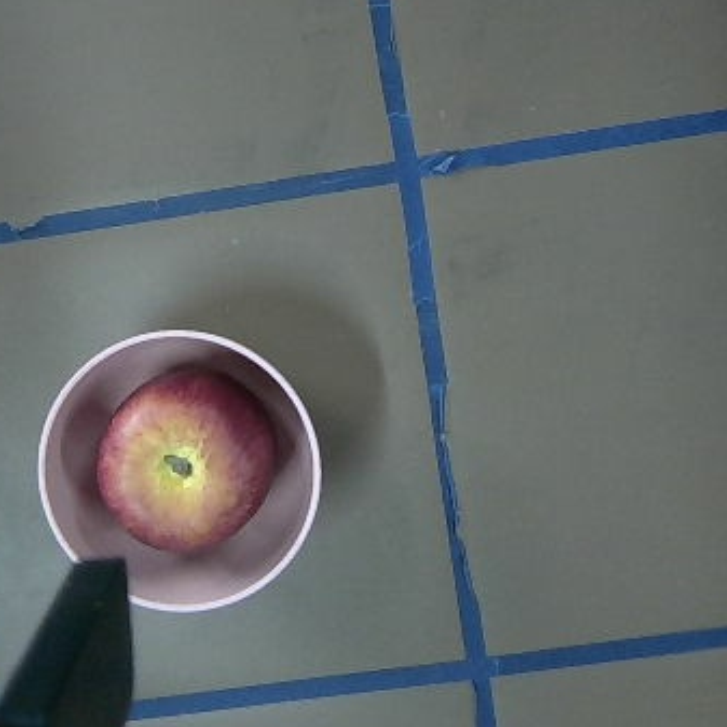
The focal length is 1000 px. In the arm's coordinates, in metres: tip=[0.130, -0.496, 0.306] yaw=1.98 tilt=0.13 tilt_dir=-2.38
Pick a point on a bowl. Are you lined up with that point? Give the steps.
Bowl: pixel (169, 581)
Where the gripper would land: (416, 351)
Error right in the image ≈ -0.110 m
Error up in the image ≈ -0.094 m
Image right, in the arm's axes = (cos(yaw), sin(yaw)) = (cos(1.98), sin(1.98)) = (-0.398, 0.917)
Image up, in the arm's axes = (-sin(yaw), cos(yaw)) = (-0.917, -0.398)
Move = error right × image right + error up × image up = -0.110 × (-0.398, 0.917) + (-0.094) × (-0.917, -0.398) = (0.130, -0.063) m
Goal = tip + move = (0.130, -0.496) + (0.130, -0.063) = (0.260, -0.559) m
Length of the move = √(0.130² + (-0.063)²) = 0.144 m
Lined up (within 0.02 m)? 0.144 ≥ 0.02, so no
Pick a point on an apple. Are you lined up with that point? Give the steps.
Apple: pixel (188, 445)
Where the gripper would land: (416, 351)
Error right in the image ≈ -0.093 m
Error up in the image ≈ -0.029 m
Image right, in the arm's axes = (cos(yaw), sin(yaw)) = (cos(1.98), sin(1.98)) = (-0.398, 0.917)
Image up, in the arm's axes = (-sin(yaw), cos(yaw)) = (-0.917, -0.398)
Move = error right × image right + error up × image up = -0.093 × (-0.398, 0.917) + (-0.029) × (-0.917, -0.398) = (0.064, -0.074) m
Goal = tip + move = (0.130, -0.496) + (0.064, -0.074) = (0.194, -0.570) m
Length of the move = √(0.064² + (-0.074)²) = 0.098 m
Lined up (within 0.02 m)? 0.098 ≥ 0.02, so no
